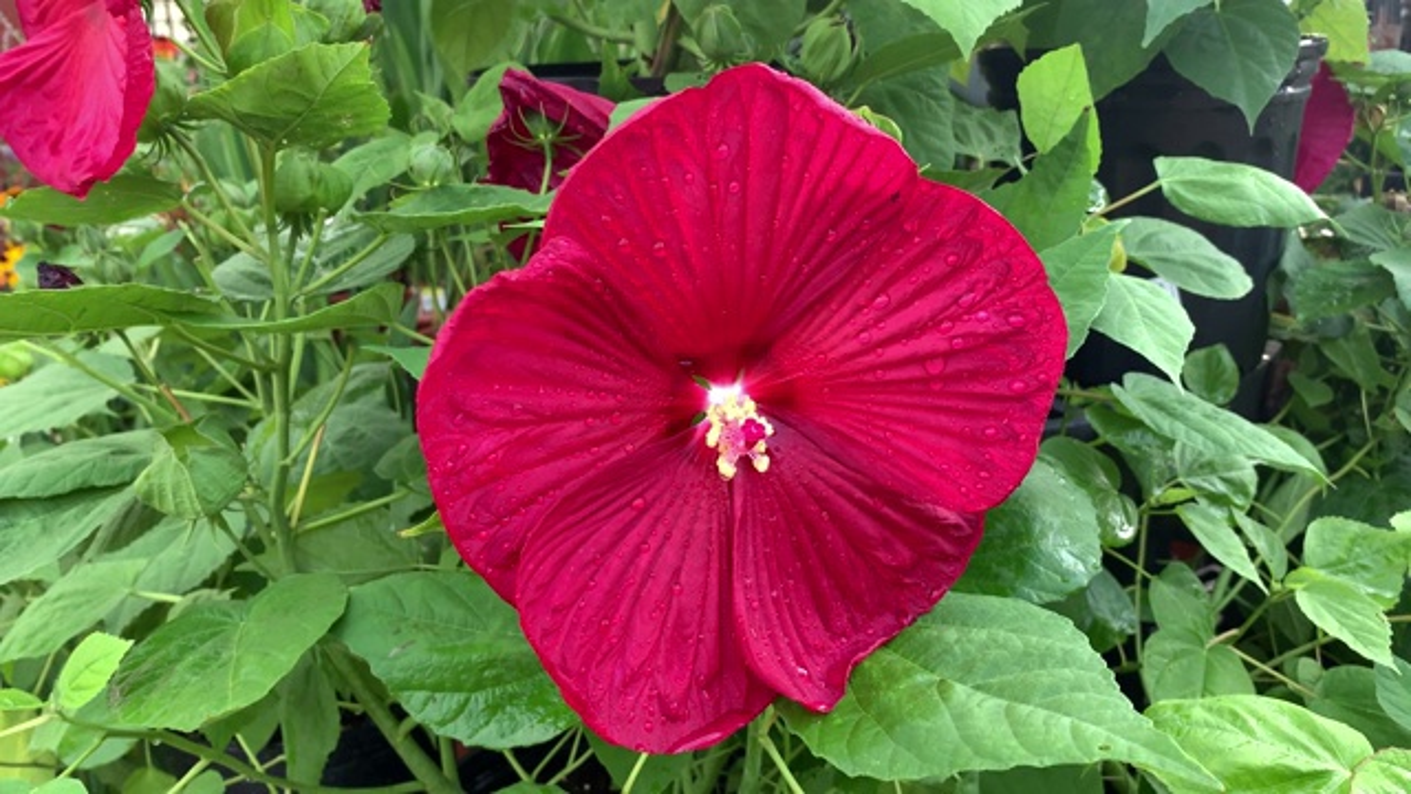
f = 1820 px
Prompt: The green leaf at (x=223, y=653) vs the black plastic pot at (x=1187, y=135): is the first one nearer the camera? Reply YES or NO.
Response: YES

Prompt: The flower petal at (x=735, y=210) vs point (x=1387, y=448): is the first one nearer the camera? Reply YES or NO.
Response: YES

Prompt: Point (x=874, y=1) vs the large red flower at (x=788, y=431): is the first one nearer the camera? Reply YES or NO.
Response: NO

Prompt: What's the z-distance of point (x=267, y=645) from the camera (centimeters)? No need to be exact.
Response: 62 cm

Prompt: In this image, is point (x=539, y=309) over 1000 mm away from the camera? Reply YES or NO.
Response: NO

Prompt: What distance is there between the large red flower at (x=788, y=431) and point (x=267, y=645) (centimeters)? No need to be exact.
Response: 19 cm

